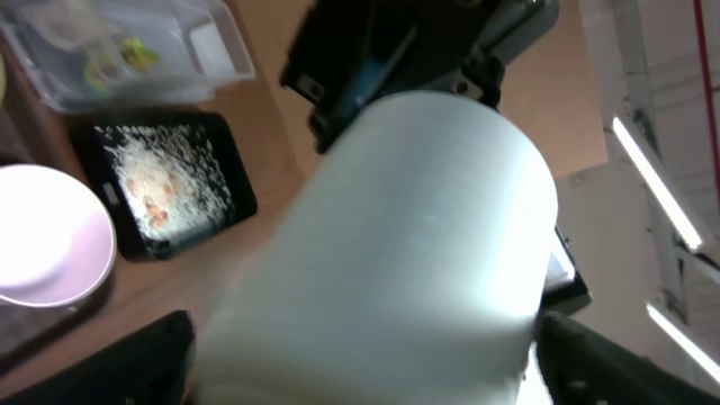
* **the white bowl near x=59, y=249 horizontal side vs hand:** left
* **viewer distance to the white bowl (mm):** 338
